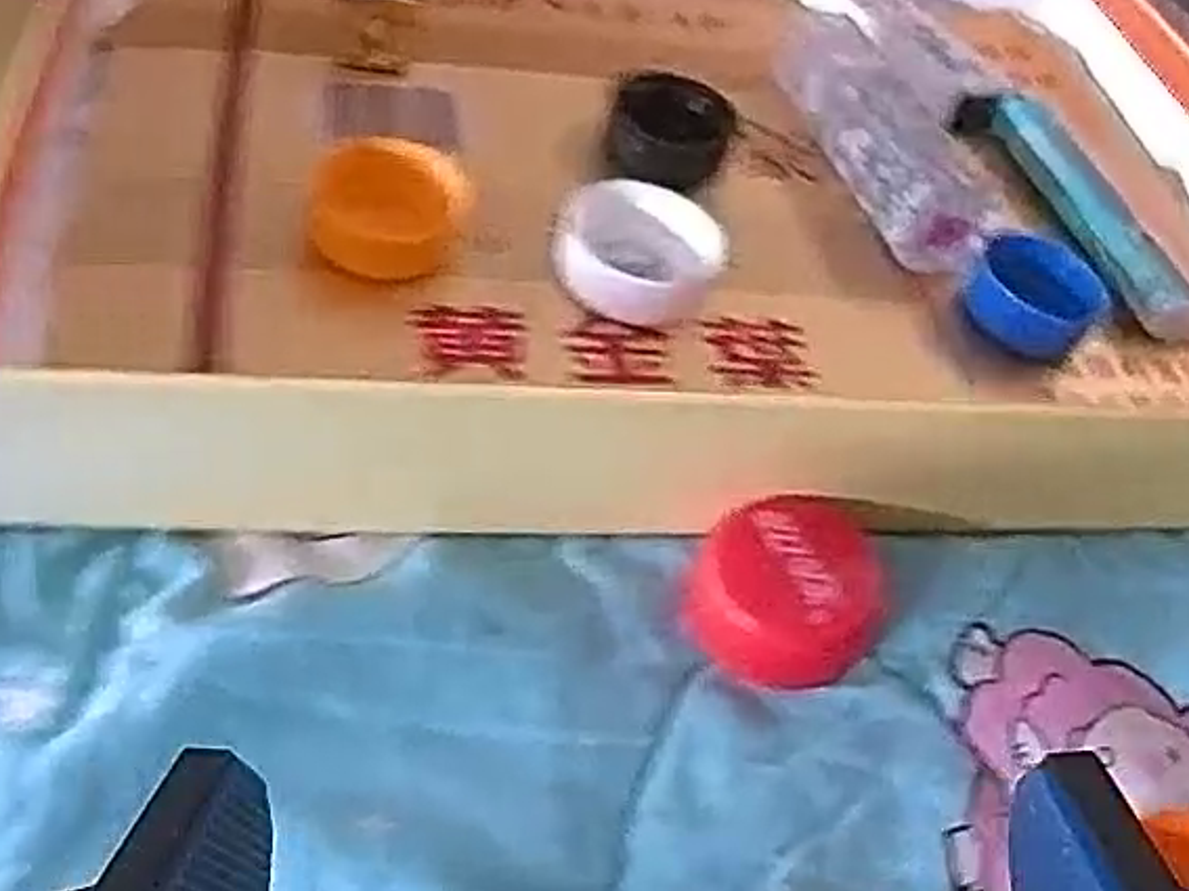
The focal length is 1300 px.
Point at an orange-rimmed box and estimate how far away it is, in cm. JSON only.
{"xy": [97, 254], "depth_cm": 22.6}
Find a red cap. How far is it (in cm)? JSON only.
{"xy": [783, 596], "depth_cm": 19.6}
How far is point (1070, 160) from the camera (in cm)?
31.5
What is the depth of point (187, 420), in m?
0.174
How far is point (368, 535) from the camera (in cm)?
19.9
